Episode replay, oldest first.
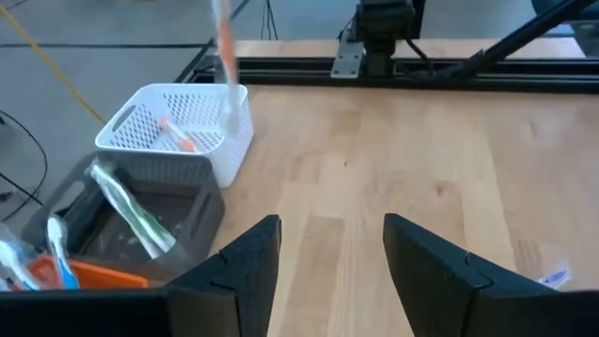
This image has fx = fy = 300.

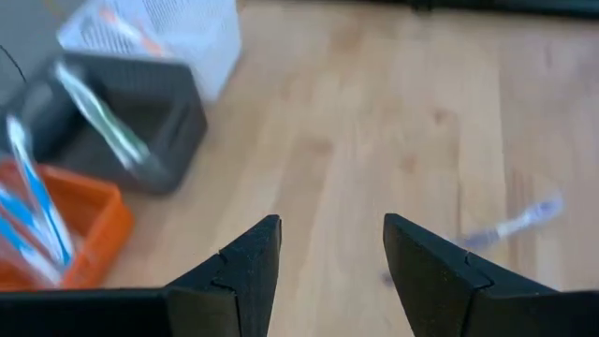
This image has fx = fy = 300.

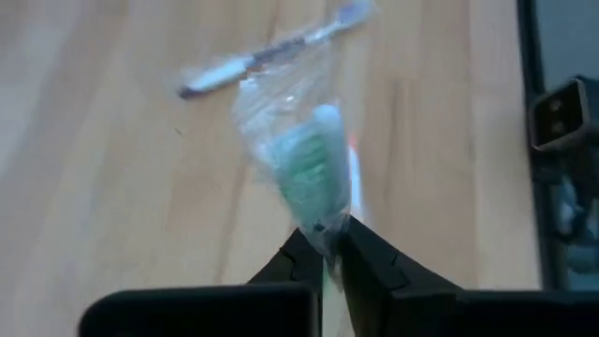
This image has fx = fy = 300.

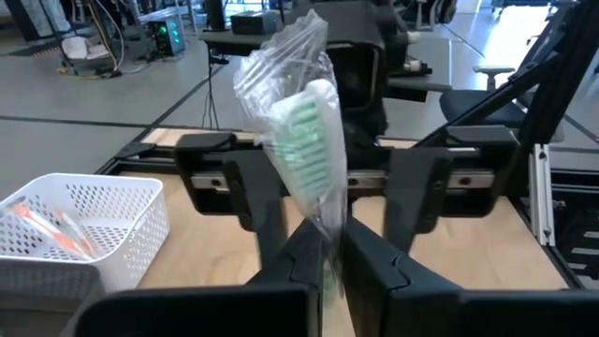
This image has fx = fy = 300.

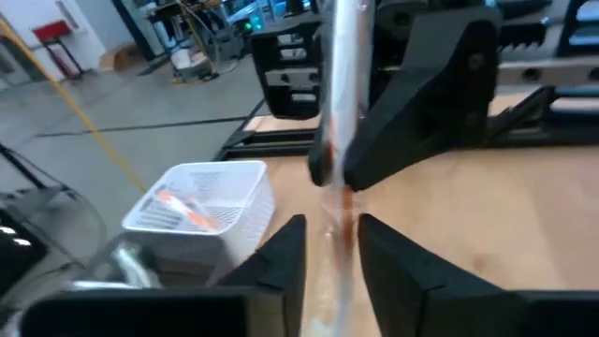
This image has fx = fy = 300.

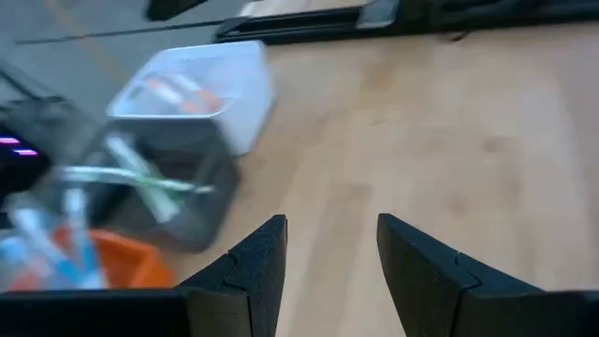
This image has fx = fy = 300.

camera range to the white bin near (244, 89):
38cm
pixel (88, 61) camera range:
296cm
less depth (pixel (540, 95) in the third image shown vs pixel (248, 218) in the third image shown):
pixel (248, 218) in the third image shown
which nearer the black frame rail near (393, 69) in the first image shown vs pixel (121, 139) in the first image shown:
pixel (121, 139) in the first image shown
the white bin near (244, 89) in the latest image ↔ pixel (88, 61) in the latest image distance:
343cm
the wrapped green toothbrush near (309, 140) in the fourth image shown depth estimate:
9cm
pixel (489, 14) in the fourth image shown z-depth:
434cm
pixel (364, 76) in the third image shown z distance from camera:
27cm
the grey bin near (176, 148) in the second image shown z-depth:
32cm
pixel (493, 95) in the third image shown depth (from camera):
27cm
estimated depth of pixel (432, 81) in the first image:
52cm
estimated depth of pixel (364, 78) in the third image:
27cm
